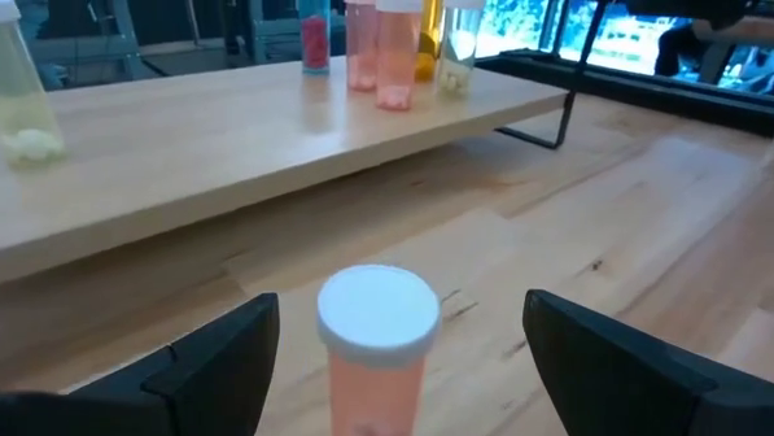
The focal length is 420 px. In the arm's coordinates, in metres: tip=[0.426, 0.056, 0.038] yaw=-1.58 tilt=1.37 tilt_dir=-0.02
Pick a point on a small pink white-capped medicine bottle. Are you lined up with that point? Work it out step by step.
Small pink white-capped medicine bottle: pixel (377, 300)
Going straight down, the gripper lands at: (402, 310)
Error right in the image ≈ -0.008 m
Error up in the image ≈ -0.011 m, ignoring height (the point only appears above the landing spot because of the viewpoint)
Image right, in the arm's axes = (cos(yaw), sin(yaw)) = (cos(-1.58), sin(-1.58)) = (-0.009, -1.000)
Image up, in the arm's axes = (-sin(yaw), cos(yaw)) = (1.000, -0.009)
Move = error right * image right + error up * image up = -0.008 * (-0.009, -1.000) + (-0.011) * (1.000, -0.009) = (-0.011, 0.008) m
Goal = tip + move = (0.426, 0.056) + (-0.011, 0.008) = (0.415, 0.064) m
Distance to move = sqrt((-0.011)^2 + 0.008^2) = 0.014 m
Lined up (within 0.02 m)? 0.014 < 0.02, so yes
